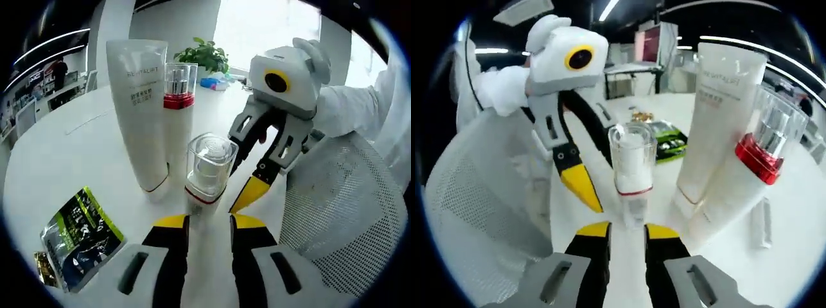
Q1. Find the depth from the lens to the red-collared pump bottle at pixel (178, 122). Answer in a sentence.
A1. The distance between the camera and the red-collared pump bottle at pixel (178, 122) comes out to 14.1 centimetres.

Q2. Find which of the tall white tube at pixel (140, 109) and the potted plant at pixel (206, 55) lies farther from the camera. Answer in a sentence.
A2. Of the tall white tube at pixel (140, 109) and the potted plant at pixel (206, 55), the more remote from the camera is the potted plant.

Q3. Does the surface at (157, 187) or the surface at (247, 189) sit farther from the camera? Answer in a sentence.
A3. Between the surface at (157, 187) and the surface at (247, 189), the more distant from the lens is the surface at (157, 187).

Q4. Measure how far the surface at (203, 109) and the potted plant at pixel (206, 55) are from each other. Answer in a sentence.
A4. As the crow flies, the surface at (203, 109) to the potted plant at pixel (206, 55) is 57.1 centimetres.

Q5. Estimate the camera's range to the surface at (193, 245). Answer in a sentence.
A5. The z-distance from the camera to the surface at (193, 245) is 13.5 centimetres.

